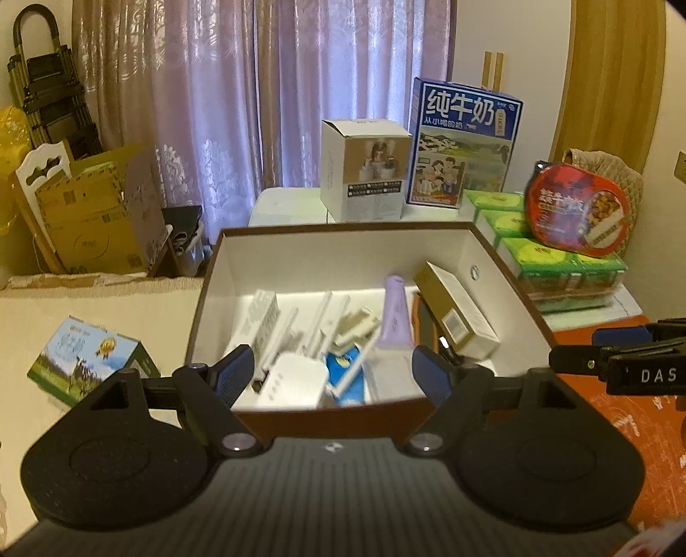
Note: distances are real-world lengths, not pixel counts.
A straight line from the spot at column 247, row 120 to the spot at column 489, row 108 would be 116.9 cm long.
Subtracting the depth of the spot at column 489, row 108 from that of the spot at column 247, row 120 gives 82.7 cm.
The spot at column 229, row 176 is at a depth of 154.5 cm.
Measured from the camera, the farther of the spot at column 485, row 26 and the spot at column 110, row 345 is the spot at column 485, row 26.
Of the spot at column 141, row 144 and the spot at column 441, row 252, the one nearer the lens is the spot at column 441, row 252.
